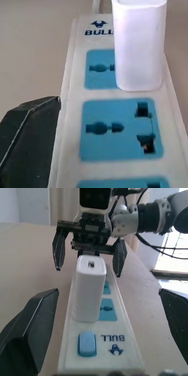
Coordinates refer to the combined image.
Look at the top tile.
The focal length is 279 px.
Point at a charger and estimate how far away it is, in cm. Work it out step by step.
Pixel: (139, 29)
Endpoints: (113, 30), (165, 30)
Apparent span = 165 - 113 = 52 px
True span ≈ 2.4 cm
Depth = focal length × true span / apparent span = 279 × 2.4 / 52 = 12.9 cm
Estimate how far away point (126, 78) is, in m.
0.142
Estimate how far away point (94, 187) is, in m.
0.108
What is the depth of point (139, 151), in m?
0.121
